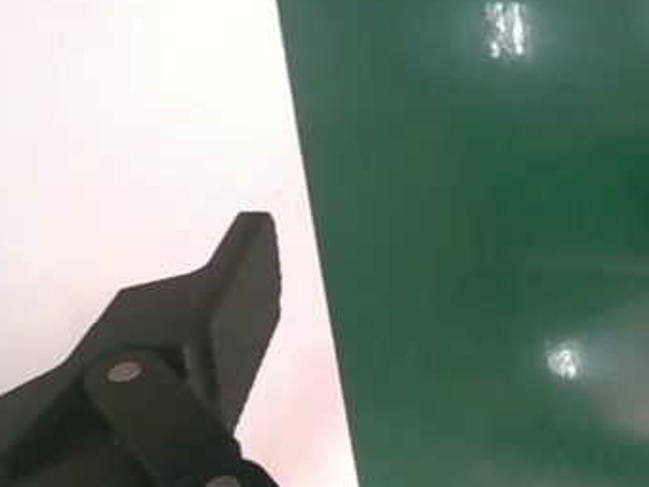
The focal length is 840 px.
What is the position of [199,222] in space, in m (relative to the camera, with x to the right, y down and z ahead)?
(-0.045, -0.008, 0.329)

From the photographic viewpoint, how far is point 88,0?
12.05 inches

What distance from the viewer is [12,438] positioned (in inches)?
3.98

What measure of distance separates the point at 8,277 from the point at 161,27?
4.05 inches

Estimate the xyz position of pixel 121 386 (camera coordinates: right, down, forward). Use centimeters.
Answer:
(-2.3, 1.7, 10.5)

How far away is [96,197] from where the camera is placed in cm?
30.8

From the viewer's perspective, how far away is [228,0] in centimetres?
33.7

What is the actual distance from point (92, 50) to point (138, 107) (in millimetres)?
25

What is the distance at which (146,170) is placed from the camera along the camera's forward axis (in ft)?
1.038

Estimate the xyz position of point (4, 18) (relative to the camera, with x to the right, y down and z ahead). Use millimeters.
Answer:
(-102, -74, 291)

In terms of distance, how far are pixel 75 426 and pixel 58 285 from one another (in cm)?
20.6

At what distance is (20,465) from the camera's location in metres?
0.100

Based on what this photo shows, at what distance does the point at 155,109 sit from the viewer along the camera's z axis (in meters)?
0.319

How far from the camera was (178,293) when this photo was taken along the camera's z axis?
12.6 centimetres

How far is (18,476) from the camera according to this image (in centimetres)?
9.9
